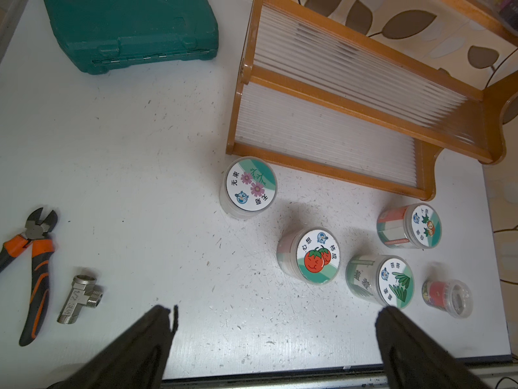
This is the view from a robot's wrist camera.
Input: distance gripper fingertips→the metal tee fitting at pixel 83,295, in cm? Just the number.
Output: 33.0
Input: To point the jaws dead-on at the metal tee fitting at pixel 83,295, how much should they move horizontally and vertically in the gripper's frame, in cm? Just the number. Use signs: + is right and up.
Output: -25.6, -15.4
